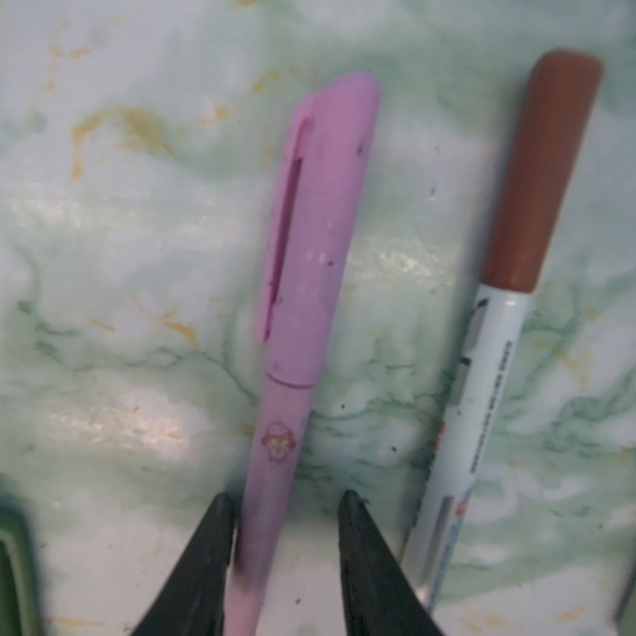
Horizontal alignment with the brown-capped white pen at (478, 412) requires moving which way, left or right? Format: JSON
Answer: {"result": "right"}
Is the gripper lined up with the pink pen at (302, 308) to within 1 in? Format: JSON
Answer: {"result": false}
